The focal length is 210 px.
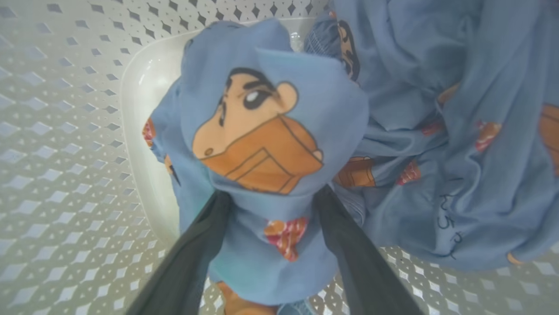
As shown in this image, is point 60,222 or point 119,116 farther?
point 119,116

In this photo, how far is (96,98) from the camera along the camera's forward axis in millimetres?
127

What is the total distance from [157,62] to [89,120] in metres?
0.05

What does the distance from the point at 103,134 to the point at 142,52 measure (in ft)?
0.19

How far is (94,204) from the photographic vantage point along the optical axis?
0.13 m

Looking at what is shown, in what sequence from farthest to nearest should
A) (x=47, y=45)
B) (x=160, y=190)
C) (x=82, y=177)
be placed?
(x=160, y=190), (x=82, y=177), (x=47, y=45)

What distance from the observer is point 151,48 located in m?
0.12

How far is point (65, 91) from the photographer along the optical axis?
0.360 feet

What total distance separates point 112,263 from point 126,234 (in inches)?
0.75

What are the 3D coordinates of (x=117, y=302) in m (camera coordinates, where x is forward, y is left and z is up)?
(0.124, 0.098, -0.092)

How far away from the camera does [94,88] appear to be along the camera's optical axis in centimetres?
12.3

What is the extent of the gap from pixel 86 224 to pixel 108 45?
4.05 inches

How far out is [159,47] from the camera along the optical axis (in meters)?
0.13

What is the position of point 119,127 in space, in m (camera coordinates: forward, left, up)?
(0.144, 0.109, 0.017)

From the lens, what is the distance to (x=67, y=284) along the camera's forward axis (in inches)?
4.17

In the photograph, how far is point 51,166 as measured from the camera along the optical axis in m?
0.11

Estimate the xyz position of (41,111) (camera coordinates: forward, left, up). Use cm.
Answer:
(10.1, 12.0, 2.1)

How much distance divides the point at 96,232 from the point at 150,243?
41 mm

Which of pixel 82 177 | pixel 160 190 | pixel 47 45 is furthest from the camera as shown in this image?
pixel 160 190

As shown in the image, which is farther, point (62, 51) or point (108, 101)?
point (108, 101)

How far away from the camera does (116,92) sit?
136 millimetres

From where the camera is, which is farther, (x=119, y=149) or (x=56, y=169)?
(x=119, y=149)

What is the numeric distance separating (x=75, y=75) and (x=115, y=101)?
2.8 centimetres
